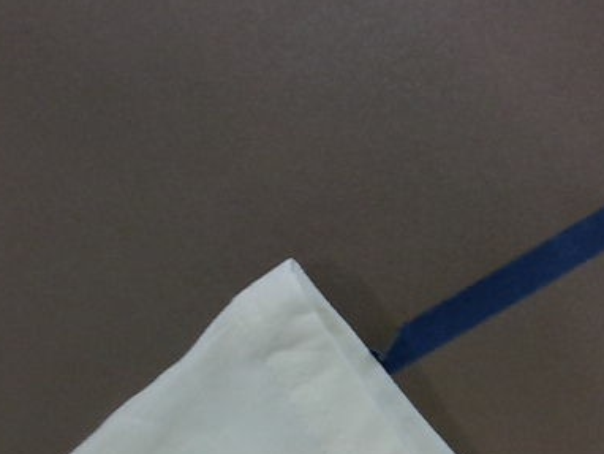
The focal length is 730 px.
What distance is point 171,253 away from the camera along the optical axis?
0.692ft

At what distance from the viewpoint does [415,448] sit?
0.19 metres

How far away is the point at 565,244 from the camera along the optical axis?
194 millimetres

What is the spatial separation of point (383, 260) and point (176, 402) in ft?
0.23

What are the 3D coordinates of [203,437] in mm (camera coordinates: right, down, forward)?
(-27, 58, 198)

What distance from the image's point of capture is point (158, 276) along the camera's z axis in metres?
0.21

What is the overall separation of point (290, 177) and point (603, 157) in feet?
0.27

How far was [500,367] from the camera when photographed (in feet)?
0.63

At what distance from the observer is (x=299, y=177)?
207 millimetres

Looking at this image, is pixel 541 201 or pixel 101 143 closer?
pixel 541 201

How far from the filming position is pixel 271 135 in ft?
0.69

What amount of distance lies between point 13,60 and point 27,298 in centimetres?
7.3

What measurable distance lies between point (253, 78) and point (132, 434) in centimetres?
10.7

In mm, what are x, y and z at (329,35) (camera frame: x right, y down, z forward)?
(8, -54, 209)

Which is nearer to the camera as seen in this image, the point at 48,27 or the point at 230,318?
the point at 230,318

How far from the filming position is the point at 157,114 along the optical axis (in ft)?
0.71

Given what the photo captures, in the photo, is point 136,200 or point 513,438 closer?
point 513,438

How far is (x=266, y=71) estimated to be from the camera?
211 millimetres

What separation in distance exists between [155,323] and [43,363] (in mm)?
37

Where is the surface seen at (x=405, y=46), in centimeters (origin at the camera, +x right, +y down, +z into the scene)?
(2.9, -5.0, 20.6)

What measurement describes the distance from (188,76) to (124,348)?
0.267ft
